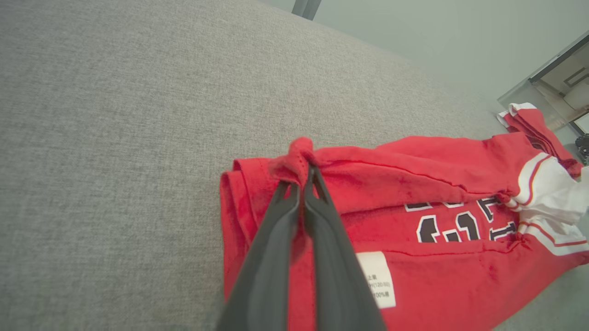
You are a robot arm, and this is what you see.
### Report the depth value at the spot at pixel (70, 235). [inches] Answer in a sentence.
The depth of the spot at pixel (70, 235) is 3.9 in.

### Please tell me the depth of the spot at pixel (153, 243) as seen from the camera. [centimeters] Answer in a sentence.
The spot at pixel (153, 243) is at a depth of 11.0 cm.

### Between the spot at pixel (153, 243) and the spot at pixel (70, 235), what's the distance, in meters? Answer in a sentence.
Measured in 3D, the distance from the spot at pixel (153, 243) to the spot at pixel (70, 235) is 0.036 m.

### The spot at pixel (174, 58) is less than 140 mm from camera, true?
no

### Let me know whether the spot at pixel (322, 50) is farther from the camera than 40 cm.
no

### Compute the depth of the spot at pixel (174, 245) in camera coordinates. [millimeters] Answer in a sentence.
The range from the camera to the spot at pixel (174, 245) is 112 mm.

